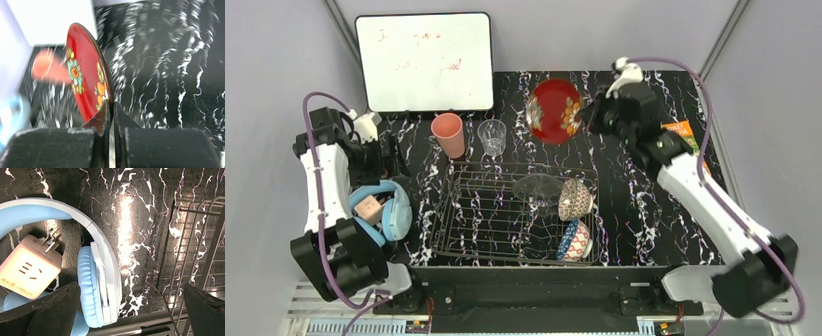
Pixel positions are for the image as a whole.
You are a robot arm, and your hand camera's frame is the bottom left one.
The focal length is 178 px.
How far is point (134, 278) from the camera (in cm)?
33.1
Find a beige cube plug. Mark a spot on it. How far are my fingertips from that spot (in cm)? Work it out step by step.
Where the fingertips would meet: pixel (132, 286), depth ≈ 14.9 cm
Beige cube plug: pixel (26, 271), depth ≈ 21.0 cm
Forward = object depth − fingertip depth = 21.0 − 14.9 = 6.1 cm
Right of the fingertips ≈ -12.7 cm
Down from the fingertips ≈ -0.9 cm
Distance = √(forward² + right² + down²) = √(6.1² + (-12.7)² + (-0.9)²) = 14.1 cm
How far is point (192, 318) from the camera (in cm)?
12.9
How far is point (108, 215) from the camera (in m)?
0.270
